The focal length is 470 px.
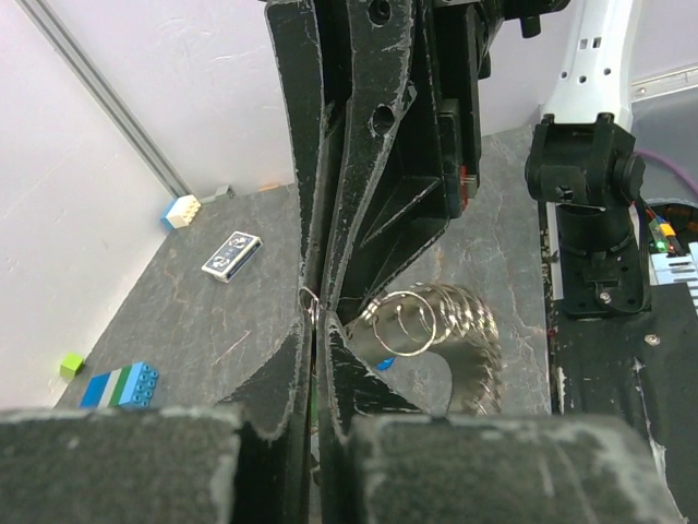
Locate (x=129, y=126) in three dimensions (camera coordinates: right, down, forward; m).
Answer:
(-0.437, -0.269, 0.908)

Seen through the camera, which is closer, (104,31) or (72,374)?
(72,374)

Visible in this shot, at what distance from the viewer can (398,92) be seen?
152 millimetres

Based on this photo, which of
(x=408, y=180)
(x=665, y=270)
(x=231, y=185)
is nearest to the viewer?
(x=408, y=180)

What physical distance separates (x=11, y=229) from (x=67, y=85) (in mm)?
292

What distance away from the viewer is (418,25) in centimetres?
15.0

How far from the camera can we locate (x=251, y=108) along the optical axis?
2.765ft

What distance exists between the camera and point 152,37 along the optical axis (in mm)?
782

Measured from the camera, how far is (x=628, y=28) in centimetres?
39.8

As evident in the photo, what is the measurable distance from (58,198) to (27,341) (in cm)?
24.6

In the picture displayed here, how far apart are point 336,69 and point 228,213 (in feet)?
2.537

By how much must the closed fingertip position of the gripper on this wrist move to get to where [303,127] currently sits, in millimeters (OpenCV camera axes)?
(-6, -68, 21)

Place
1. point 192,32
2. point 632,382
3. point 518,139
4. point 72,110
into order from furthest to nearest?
1. point 72,110
2. point 192,32
3. point 518,139
4. point 632,382

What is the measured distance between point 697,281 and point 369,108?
0.421 m

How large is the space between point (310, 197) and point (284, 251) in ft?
1.892

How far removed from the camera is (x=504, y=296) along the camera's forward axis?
1.679 ft

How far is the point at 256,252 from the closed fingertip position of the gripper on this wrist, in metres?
0.638

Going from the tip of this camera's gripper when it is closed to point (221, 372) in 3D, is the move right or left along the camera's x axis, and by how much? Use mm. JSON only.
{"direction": "left", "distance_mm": 155}

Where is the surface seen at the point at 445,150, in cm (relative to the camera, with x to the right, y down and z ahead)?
(3.7, -4.3, 18.3)

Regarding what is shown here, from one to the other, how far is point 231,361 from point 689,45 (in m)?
0.720

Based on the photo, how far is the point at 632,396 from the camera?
39.0 centimetres

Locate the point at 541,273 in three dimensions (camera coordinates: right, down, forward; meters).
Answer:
(0.205, 0.012, 0.515)

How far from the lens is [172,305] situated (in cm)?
76.1

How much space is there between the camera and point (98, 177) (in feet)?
2.802

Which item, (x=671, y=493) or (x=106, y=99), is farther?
(x=106, y=99)

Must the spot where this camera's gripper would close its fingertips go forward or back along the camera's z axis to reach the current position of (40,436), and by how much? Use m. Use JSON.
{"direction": "back", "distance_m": 0.117}
